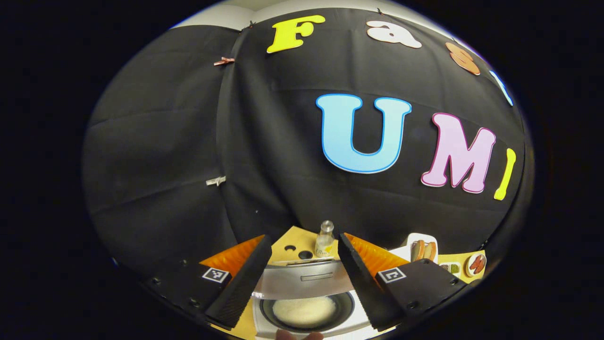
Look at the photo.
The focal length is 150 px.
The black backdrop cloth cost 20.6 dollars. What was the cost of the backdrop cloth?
The backdrop cloth cost 20.6 dollars.

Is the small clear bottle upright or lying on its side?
The bottle is standing upright.

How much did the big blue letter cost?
I can't tell from the photo.

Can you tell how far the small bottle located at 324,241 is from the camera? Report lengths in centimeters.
~45.0 cm.

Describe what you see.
My two gripper fingers, black and orange, reach towards a tabletop scene with a small bottle and a round, pale item, in front of a black cloth backdrop decorated with colourful letters.

